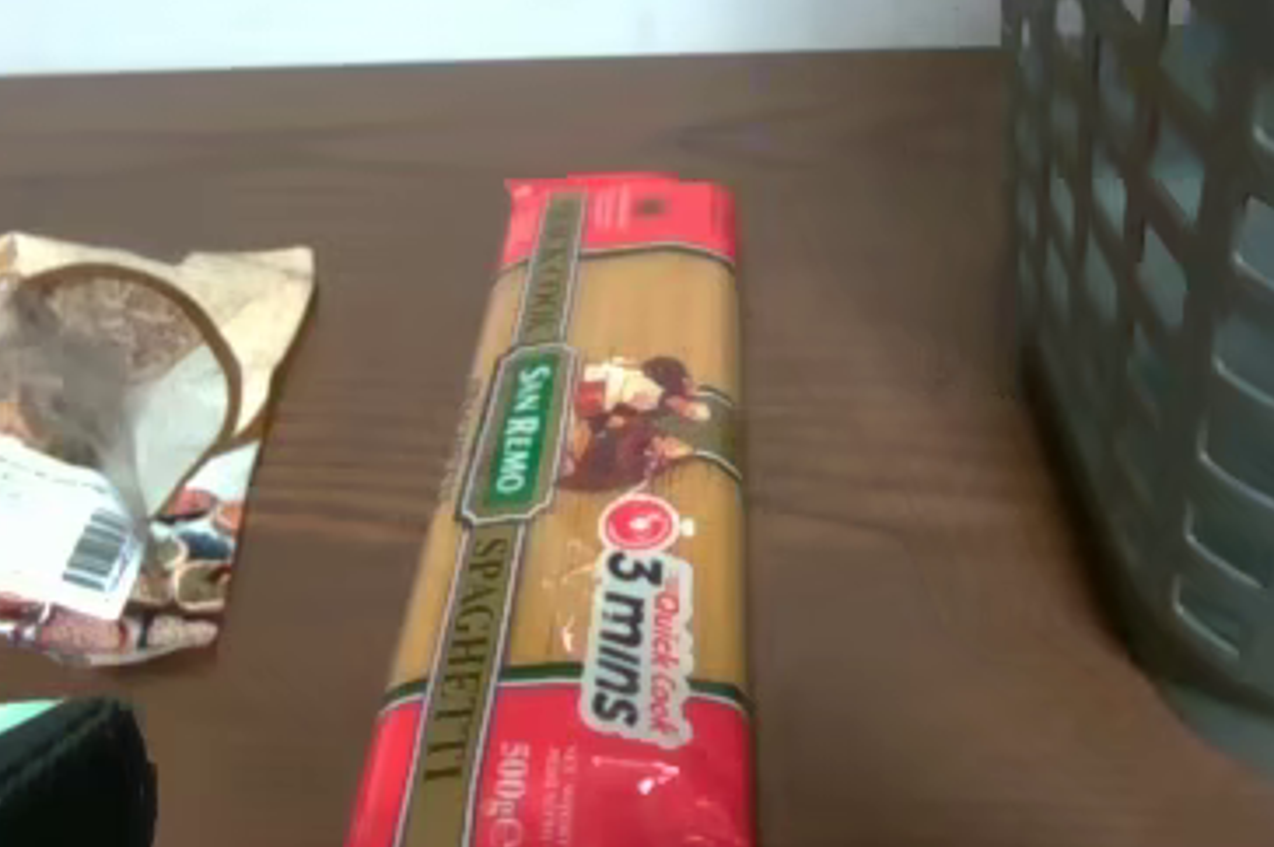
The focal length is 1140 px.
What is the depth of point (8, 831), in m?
0.085
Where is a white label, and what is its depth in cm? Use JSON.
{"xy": [36, 540], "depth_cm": 30.6}
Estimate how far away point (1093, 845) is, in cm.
25.3
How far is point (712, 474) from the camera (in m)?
0.312
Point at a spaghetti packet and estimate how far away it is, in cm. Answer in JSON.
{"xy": [551, 845], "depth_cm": 22.5}
